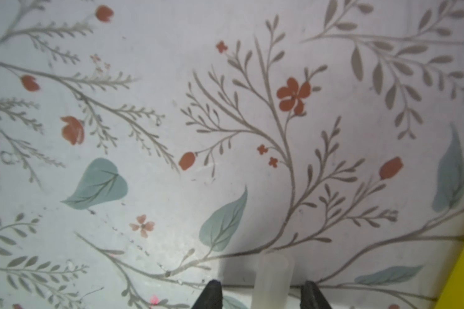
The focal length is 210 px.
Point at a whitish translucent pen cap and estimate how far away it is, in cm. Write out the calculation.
Location: (275, 261)
Edge pixels: (252, 296), (286, 302)
Apparent size = sqrt((286 - 252)^2 + (302 - 296)^2) = 35 px
Physical size ≈ 1.6 cm
Depth = focal length * physical size / apparent size = 210 * 1.6 / 35 = 9.6 cm
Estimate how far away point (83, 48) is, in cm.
8.5
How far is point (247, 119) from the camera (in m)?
0.086
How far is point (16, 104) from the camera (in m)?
0.092
